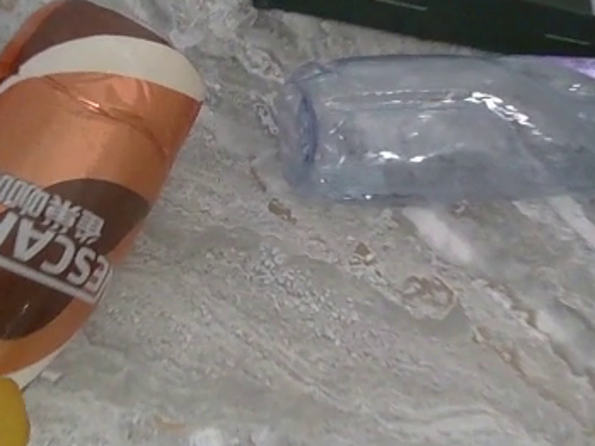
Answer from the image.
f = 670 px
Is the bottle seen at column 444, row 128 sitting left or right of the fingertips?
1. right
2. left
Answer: 1
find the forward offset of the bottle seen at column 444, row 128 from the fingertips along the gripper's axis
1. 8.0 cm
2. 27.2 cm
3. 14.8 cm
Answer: 3
